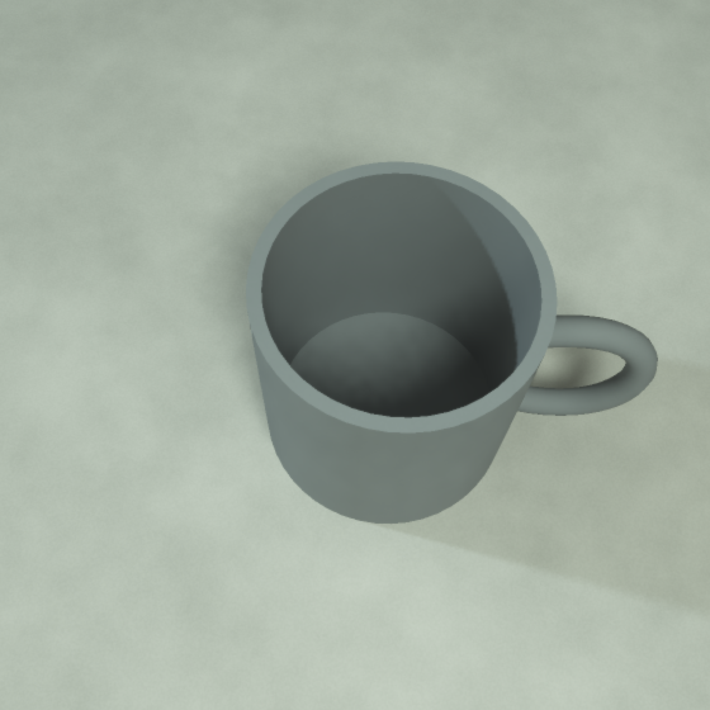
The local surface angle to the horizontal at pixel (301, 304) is 90 deg.
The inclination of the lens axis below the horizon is 64 deg.
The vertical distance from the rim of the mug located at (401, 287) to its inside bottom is 0.09 m.
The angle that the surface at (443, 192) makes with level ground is 90 deg.
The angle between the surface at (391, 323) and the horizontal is 0 deg.
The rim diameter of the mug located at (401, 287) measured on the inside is 0.08 m.
